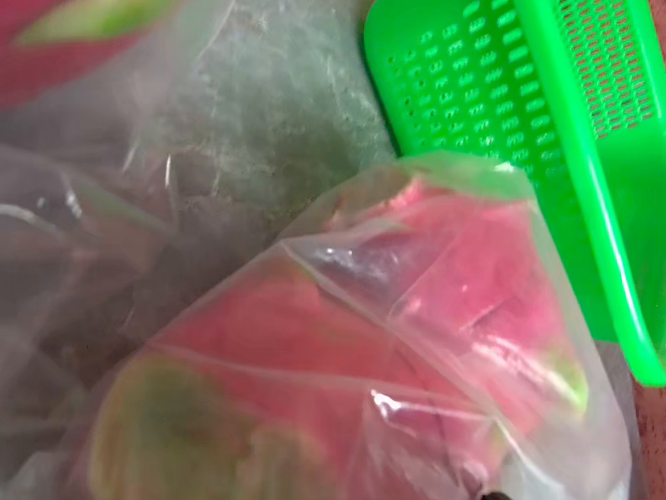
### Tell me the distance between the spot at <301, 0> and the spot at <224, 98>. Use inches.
Approximately 3.3 in.

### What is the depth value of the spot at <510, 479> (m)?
Approximately 0.103 m.

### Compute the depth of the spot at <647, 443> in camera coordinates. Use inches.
Approximately 25.1 in.

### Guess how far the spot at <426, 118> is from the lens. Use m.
Approximately 0.248 m.

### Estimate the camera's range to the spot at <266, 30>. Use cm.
Approximately 21.0 cm.

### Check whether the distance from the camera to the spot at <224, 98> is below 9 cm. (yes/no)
No.

